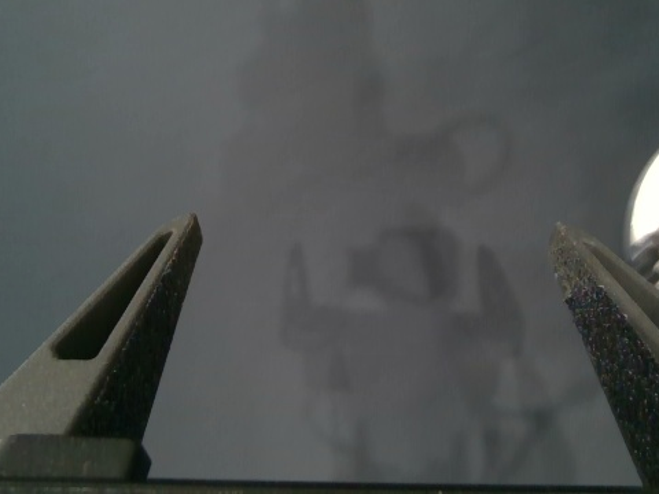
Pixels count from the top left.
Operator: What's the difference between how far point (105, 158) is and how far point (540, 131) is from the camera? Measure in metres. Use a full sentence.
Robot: From the viewpoint, point (105, 158) is farther than point (540, 131) by approximately 0.037m.
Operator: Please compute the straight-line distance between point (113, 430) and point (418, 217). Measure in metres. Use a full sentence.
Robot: Between point (113, 430) and point (418, 217), the distance is 0.200m.
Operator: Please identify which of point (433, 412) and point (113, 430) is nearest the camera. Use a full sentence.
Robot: Point (433, 412) and point (113, 430) differ in depth, and the closer of them is point (113, 430).
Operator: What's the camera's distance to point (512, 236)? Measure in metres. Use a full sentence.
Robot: The camera depth at point (512, 236) is 0.243m.
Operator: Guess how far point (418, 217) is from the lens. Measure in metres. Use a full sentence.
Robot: In this image, the depth of point (418, 217) is roughly 0.250m.
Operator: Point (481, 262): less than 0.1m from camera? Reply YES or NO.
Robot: NO
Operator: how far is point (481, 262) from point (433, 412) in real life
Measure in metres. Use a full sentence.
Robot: Point (433, 412) and point (481, 262) are 0.090m apart.
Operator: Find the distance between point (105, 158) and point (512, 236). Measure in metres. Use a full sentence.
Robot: The vector from point (105, 158) to point (512, 236) has a length of 0.246m.
